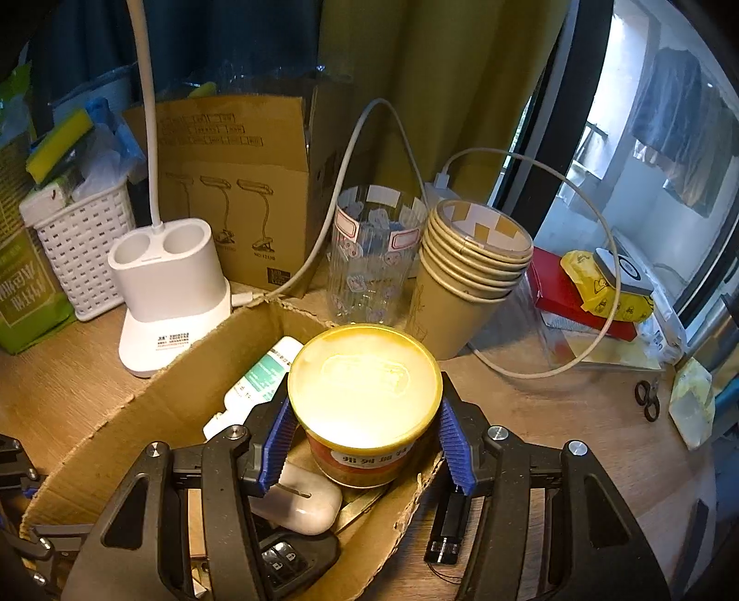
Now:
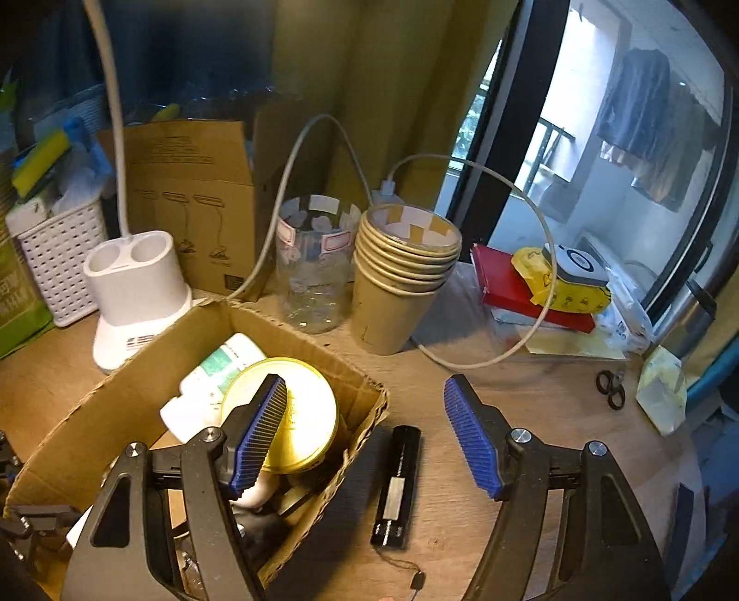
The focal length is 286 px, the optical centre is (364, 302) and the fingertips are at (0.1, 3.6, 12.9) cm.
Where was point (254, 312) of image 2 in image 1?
[308, 315]
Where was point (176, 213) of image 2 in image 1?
[215, 200]
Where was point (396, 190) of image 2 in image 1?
[450, 183]
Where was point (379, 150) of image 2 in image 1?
[433, 141]
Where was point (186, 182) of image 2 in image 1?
[228, 166]
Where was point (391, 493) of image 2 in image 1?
[450, 510]
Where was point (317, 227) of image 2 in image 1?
[374, 220]
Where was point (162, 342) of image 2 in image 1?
[203, 349]
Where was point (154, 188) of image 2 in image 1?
[190, 172]
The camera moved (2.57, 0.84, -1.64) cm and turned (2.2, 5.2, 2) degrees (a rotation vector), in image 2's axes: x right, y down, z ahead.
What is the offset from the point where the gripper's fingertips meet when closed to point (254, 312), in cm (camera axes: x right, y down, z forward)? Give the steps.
Same point in image 1: (308, 315)
Lens distortion: too large to triangulate
Depth: about 16.5 cm
Right of the camera: about -6.7 cm
Down from the camera: about 0.6 cm
Offset = (right, down, depth) - fingertips = (-6.7, 0.6, 16.5) - (0.1, 3.6, 12.9) = (-6.8, -3.0, 3.6) cm
If I closed now, would that point be between the fingertips? no
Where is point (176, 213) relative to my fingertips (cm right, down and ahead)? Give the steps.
Same point in image 1: (215, 200)
Lens distortion: too large to triangulate
Depth: about 19.8 cm
Right of the camera: about -16.2 cm
Down from the camera: about -7.7 cm
Offset = (right, down, depth) - fingertips = (-16.2, -7.7, 19.8) - (0.1, 3.6, 12.9) = (-16.3, -11.3, 6.9) cm
If I closed now, would that point be between the fingertips? no
